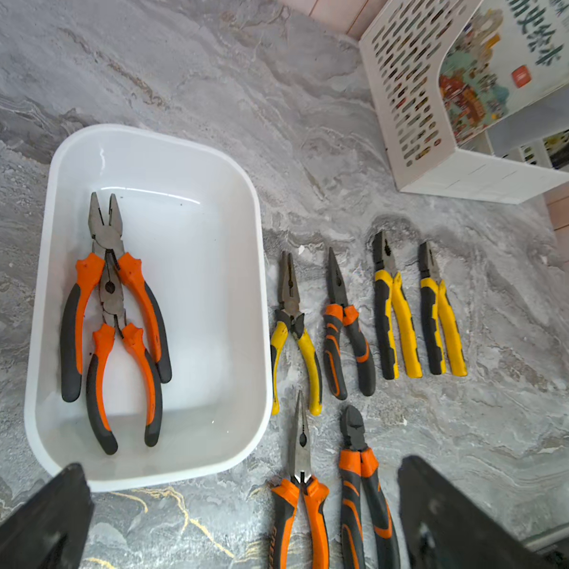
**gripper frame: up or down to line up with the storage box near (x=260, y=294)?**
down

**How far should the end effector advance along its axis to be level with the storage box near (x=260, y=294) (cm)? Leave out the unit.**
17.3

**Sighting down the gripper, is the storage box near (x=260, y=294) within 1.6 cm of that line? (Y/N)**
N

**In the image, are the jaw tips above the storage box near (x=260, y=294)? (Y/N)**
N

